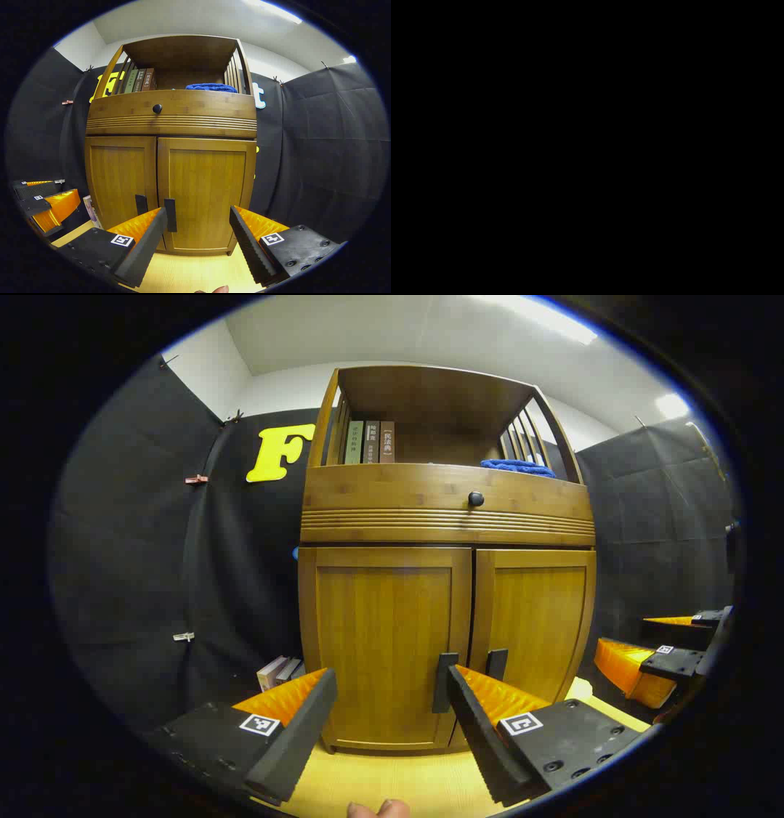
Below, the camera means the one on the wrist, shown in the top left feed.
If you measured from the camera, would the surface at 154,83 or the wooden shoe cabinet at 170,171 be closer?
The wooden shoe cabinet at 170,171

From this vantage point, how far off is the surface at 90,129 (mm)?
310 mm

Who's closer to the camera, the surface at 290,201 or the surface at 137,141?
The surface at 137,141

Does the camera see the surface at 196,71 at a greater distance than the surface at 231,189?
Yes

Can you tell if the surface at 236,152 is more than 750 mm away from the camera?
No

